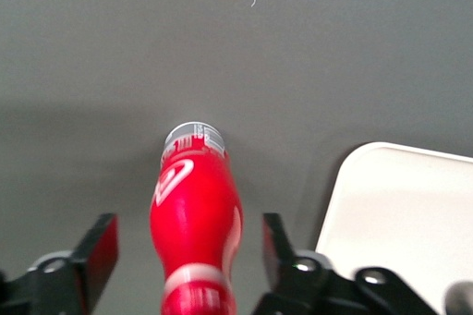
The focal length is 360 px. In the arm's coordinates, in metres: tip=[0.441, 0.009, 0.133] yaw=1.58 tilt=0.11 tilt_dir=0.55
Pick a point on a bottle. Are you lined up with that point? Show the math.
Bottle: at (194, 207)
Where the gripper would land: (185, 228)
Offset right in the picture ≈ 0.004 m
Offset up in the picture ≈ 0.015 m
Picture right, in the arm's axes = (cos(yaw), sin(yaw)) = (cos(1.58), sin(1.58)) = (-0.009, 1.000)
Picture up, in the arm's axes = (-sin(yaw), cos(yaw)) = (-1.000, -0.009)
Move = offset right × picture right + offset up × picture up = 0.004 × (-0.009, 1.000) + 0.015 × (-1.000, -0.009) = (-0.015, 0.004) m
New position = tip + move = (0.441, 0.009) + (-0.015, 0.004) = (0.426, 0.013) m
Distance to move = √((-0.015)² + 0.004²) = 0.016 m
Lined up (within 0.02 m)? 0.016 < 0.02, so yes
